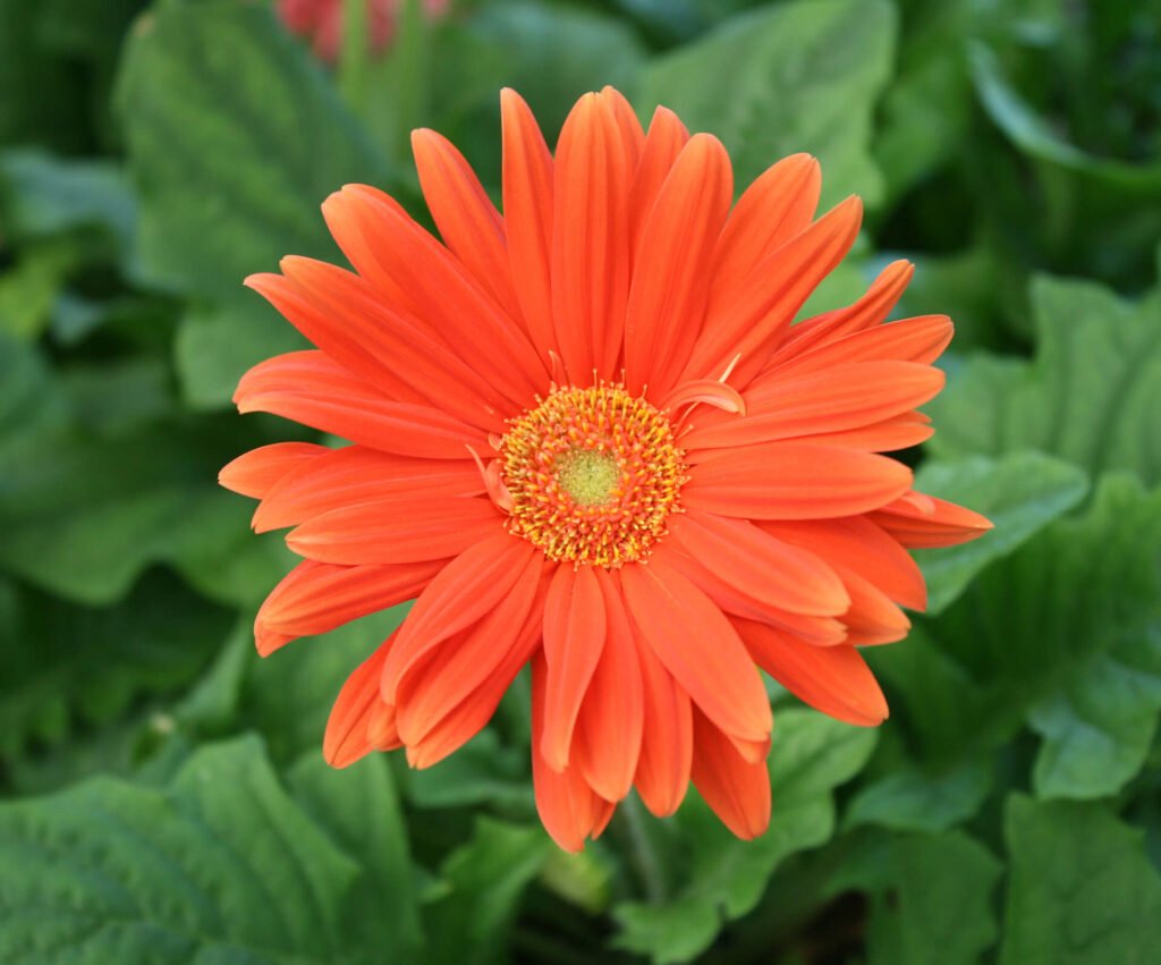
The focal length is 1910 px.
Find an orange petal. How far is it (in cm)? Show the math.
Location: (591, 240)
Edges: (586, 384), (591, 94)
Size in pixels = √((591 − 586)² + (384 − 94)²) = 290 px
Actual size ≈ 3.6 cm
Distance from the camera = focal length × actual size ÷ size in pixels = 1910 × 3.6 ÷ 290 = 23.7 cm
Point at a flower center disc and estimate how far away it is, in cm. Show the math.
Location: (592, 476)
Edges: (541, 404), (647, 552)
Size in pixels = √((647 − 541)² + (552 − 404)²) = 182 px
Actual size ≈ 2.5 cm
Distance from the camera = focal length × actual size ÷ size in pixels = 1910 × 2.5 ÷ 182 = 26.2 cm
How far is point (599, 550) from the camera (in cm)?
25.2
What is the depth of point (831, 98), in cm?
35.7
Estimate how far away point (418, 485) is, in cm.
23.8
